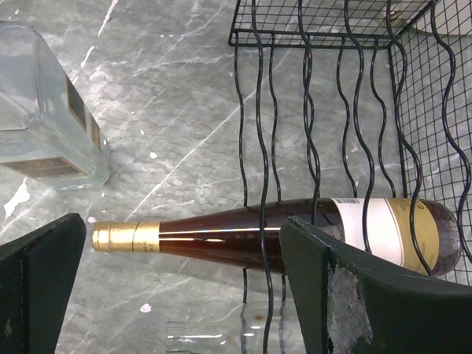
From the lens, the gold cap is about 31 cm away.
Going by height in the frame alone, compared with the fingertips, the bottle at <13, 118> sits higher.
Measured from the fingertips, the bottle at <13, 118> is 11 cm away.
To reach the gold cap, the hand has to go left.
